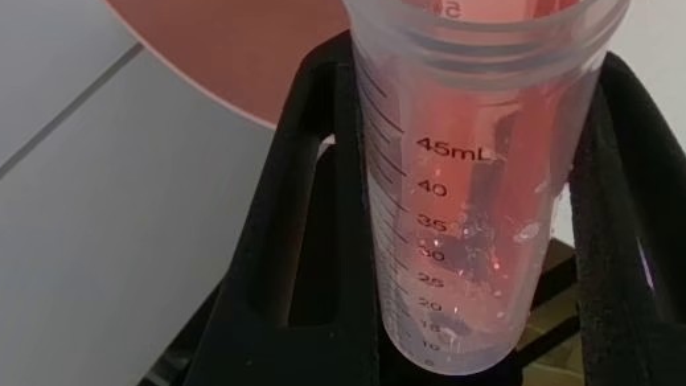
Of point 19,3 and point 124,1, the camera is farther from point 19,3.
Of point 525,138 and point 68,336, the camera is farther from point 68,336.
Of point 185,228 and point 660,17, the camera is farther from point 185,228.
